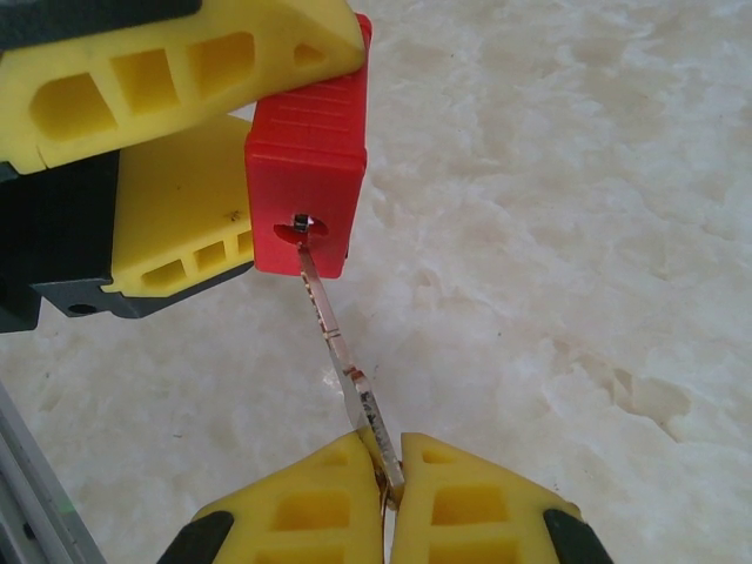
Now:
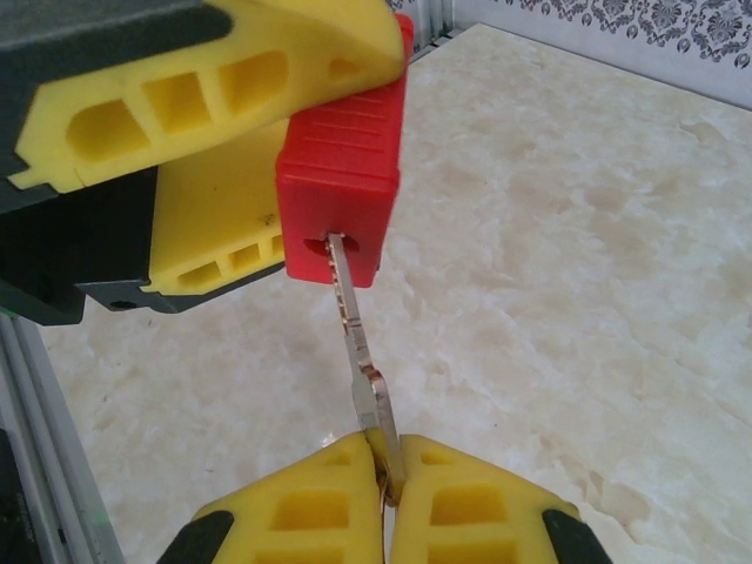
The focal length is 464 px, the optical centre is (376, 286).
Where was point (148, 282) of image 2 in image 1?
moved
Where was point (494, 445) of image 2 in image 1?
[500, 357]
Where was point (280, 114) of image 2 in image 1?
moved
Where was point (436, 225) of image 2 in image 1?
[400, 114]
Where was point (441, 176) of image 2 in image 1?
[398, 57]
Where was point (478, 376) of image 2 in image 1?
[472, 281]
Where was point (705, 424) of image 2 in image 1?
[744, 296]
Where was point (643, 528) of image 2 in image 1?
[683, 423]
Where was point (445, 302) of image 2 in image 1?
[423, 202]
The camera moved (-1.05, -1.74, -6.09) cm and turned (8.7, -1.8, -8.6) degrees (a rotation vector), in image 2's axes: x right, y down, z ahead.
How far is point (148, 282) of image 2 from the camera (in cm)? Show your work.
In image 1: it moved, so can't triangulate
Depth by eye ≈ 10.6 cm
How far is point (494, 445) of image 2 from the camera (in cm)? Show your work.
In image 1: (500, 357)
Lens distortion: small
Corrected for the turn = (500, 357) rotated by (-8.7, 1.8, 8.6) degrees = (503, 452)
Disparity in x = 503 − 494 = 9 px, too small to triangulate
Depth by eye ≈ 32.7 cm
